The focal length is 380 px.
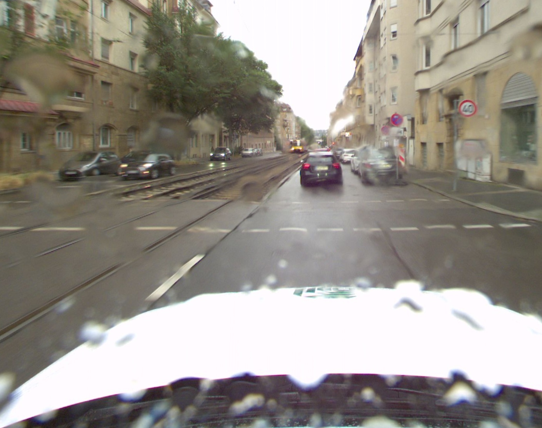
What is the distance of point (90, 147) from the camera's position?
27967 mm

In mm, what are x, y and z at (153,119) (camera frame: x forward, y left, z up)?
(37350, 11238, 9210)

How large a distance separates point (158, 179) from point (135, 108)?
58.8 feet

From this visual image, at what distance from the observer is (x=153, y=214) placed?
930 cm

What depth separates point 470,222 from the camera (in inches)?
281

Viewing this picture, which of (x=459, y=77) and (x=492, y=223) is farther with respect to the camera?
(x=459, y=77)

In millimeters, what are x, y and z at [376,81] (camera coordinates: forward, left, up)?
(42858, -12852, 15803)

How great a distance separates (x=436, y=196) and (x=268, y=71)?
4526cm

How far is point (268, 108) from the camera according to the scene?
52978mm

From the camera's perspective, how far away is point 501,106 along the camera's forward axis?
12.0 metres

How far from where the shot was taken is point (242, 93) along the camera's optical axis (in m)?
34.4

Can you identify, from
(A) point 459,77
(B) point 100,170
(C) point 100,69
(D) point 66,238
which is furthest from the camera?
(C) point 100,69

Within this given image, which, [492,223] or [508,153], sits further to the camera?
[508,153]

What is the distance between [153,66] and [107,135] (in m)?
6.68

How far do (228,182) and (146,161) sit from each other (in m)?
5.33

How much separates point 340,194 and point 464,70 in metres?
8.98

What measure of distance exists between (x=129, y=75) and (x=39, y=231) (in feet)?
93.2

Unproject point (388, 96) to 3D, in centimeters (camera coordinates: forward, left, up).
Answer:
(3001, -999, 977)

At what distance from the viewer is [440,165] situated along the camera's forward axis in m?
19.9

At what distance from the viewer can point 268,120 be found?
51519 mm

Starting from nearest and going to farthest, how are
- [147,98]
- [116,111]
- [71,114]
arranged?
[71,114]
[116,111]
[147,98]

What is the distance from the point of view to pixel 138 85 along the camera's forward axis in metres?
33.9

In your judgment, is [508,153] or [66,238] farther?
[508,153]
